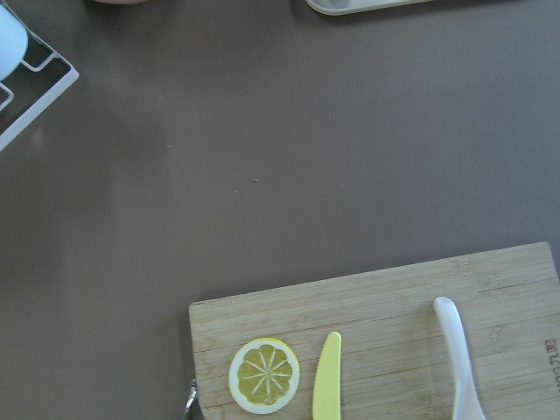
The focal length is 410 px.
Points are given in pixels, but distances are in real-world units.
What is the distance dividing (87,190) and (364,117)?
0.275m

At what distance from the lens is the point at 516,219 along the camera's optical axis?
0.391 meters

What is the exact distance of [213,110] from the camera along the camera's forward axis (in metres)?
0.400

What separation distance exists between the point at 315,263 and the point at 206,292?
4.02 inches

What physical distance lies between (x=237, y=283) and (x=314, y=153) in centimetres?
14.4

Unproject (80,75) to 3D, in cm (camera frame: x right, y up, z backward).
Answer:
(-19.7, 13.5, -40.1)

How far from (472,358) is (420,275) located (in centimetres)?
8.1

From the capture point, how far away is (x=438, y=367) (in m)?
0.345

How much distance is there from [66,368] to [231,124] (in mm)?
262

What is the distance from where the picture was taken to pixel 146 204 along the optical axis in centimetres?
37.8

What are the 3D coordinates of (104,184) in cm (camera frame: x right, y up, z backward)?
(-16.4, 2.6, -38.0)

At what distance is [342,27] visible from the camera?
0.425 metres

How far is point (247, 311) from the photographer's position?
347 millimetres

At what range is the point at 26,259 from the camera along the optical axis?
36.3 centimetres

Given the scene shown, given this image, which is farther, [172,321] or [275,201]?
[275,201]

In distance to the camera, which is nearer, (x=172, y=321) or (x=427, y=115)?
(x=172, y=321)

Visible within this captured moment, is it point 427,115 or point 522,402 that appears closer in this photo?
point 522,402

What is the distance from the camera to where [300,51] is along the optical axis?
1.369ft

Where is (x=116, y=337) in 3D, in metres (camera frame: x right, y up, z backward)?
(-0.142, -0.108, -0.353)

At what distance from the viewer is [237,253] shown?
1.222ft

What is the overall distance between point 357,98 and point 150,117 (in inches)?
8.07
